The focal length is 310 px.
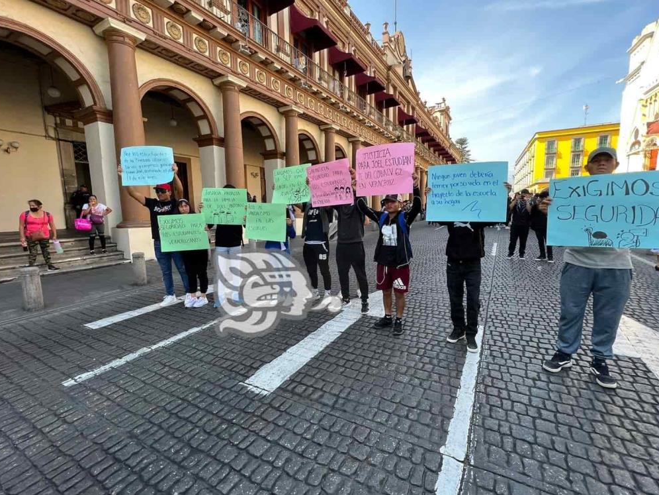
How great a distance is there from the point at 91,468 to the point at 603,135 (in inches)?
3305

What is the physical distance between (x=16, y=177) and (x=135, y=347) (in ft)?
34.9

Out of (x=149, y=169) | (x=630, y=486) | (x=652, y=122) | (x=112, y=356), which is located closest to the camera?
(x=630, y=486)

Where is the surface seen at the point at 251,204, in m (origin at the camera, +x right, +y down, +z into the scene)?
(-1.31, -0.73, 5.24)

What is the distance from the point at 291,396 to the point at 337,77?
800 inches

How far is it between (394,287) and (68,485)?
318 centimetres

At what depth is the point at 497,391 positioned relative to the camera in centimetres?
261

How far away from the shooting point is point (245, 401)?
2.66m

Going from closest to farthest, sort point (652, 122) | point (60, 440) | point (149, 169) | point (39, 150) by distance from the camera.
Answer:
point (60, 440) < point (149, 169) < point (39, 150) < point (652, 122)

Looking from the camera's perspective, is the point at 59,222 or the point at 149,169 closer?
the point at 149,169

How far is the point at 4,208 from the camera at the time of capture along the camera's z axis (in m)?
10.2

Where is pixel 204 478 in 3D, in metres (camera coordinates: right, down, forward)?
(-0.77, 1.43, 1.94)

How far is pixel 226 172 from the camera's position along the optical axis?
11.9 m

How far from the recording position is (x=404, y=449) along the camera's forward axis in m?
2.05

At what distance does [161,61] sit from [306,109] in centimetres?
712

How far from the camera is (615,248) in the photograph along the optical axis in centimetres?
250

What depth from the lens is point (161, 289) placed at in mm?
6453

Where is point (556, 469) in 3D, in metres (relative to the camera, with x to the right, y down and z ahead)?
(1.39, 1.36, 1.82)

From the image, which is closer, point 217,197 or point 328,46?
point 217,197

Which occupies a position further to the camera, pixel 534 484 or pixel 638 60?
pixel 638 60

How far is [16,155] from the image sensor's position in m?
10.3

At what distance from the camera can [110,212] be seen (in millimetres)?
8795

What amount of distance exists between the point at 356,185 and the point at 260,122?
1103cm
